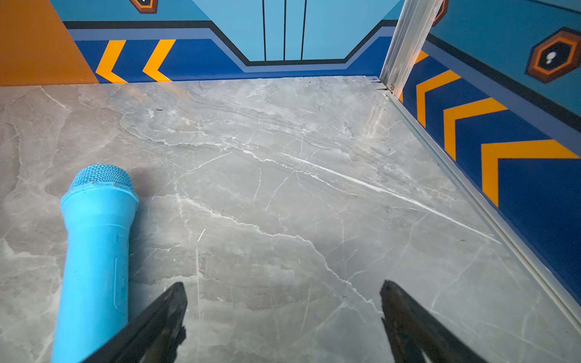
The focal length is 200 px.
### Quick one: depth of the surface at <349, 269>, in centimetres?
about 17.2 centimetres

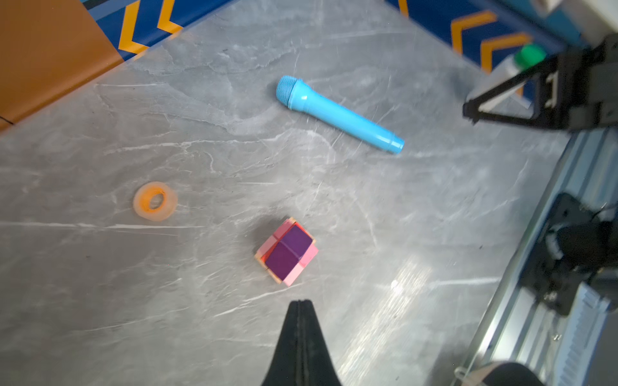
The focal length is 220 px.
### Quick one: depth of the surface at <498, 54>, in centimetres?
about 49.8 centimetres

